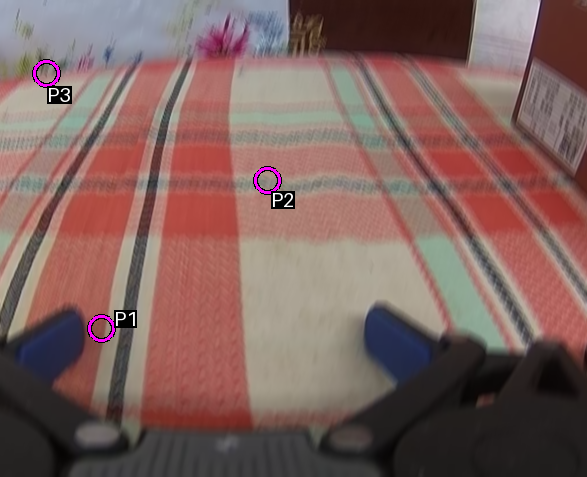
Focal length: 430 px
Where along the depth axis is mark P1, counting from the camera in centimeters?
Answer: 14.1
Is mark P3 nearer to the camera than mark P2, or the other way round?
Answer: mark P2
